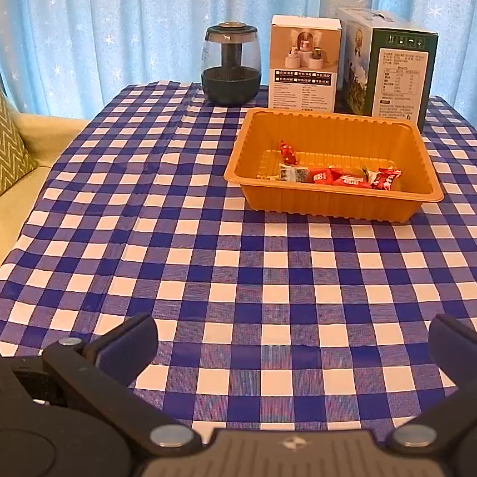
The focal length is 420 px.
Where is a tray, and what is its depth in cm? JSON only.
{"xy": [248, 154], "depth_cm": 59.1}
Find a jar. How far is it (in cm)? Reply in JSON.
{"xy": [230, 65], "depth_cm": 83.5}
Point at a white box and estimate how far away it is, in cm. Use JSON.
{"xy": [304, 59], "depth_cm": 76.6}
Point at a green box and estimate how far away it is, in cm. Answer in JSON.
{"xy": [393, 69], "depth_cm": 70.1}
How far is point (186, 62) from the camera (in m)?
1.143
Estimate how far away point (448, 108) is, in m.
0.932
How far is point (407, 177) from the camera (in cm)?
61.1
